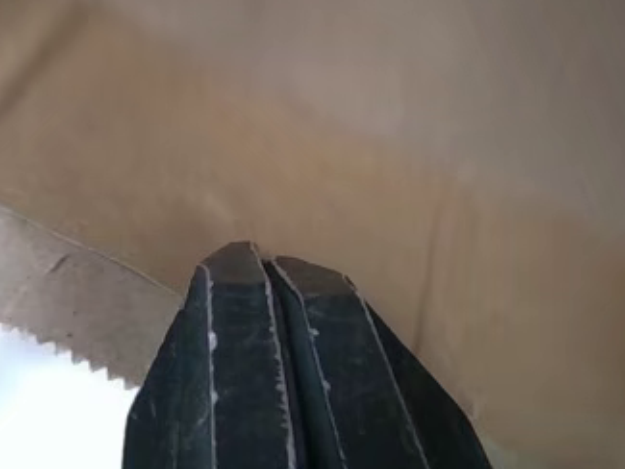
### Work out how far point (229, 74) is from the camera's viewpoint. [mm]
140

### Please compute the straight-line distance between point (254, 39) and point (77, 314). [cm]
7.1

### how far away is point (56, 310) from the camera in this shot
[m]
0.104

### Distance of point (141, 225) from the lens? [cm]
10.9

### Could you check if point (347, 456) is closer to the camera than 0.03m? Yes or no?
no

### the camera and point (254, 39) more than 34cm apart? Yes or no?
no

